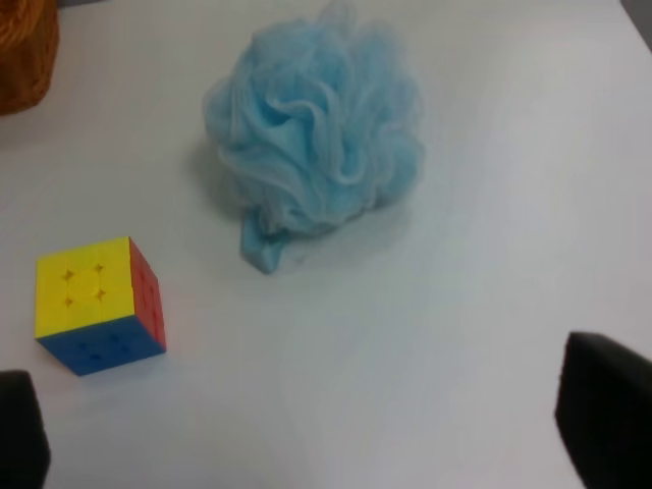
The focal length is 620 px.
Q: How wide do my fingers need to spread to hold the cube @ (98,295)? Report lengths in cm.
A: approx. 6.6 centimeters
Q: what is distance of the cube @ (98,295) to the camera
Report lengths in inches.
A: approx. 11.5 inches
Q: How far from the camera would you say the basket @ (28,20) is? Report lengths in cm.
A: approx. 38.6 centimeters
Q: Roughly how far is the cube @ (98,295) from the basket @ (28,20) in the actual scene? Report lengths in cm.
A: approx. 20.2 centimeters
